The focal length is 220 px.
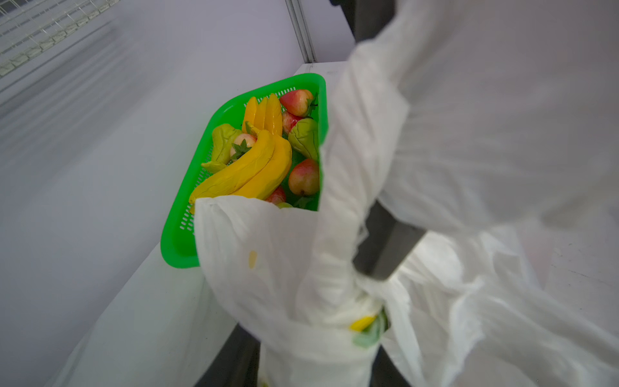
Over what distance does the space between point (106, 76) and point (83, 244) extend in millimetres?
276

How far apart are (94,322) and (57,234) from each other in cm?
17.3

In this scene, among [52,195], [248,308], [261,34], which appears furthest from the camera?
[261,34]

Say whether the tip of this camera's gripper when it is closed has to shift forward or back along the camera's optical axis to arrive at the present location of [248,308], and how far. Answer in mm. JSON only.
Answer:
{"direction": "back", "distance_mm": 18}

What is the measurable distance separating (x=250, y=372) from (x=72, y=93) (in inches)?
18.85

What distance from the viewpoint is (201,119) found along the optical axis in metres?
0.512

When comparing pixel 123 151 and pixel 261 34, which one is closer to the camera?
pixel 123 151

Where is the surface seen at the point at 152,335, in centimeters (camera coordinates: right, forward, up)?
(-24.6, 35.3, -21.9)

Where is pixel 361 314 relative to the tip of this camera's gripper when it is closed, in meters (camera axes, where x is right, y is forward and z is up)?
(0.017, -0.034, 0.019)

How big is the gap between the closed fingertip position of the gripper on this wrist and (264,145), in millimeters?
309

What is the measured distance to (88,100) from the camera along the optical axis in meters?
0.356

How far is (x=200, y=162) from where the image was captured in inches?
16.21

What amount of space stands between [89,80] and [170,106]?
0.123m

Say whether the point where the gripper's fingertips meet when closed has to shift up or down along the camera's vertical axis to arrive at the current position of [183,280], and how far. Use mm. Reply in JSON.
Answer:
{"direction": "down", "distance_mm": 101}

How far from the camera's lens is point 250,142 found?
1.266ft

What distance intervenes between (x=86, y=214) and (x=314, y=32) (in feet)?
2.367

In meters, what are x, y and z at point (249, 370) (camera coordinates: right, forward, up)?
(-0.018, 0.071, -0.055)

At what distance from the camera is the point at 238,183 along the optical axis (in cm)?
33.8

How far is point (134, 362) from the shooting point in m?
0.337

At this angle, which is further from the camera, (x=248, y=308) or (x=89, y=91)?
(x=89, y=91)

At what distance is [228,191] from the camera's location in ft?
1.104

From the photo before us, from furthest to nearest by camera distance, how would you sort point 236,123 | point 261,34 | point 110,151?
1. point 261,34
2. point 236,123
3. point 110,151

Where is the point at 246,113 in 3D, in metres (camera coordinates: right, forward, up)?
(-0.127, 0.484, 0.161)

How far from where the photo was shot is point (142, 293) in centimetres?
40.8

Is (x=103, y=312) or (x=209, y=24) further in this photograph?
(x=209, y=24)

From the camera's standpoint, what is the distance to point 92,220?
38.9 centimetres

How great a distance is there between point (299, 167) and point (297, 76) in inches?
8.29
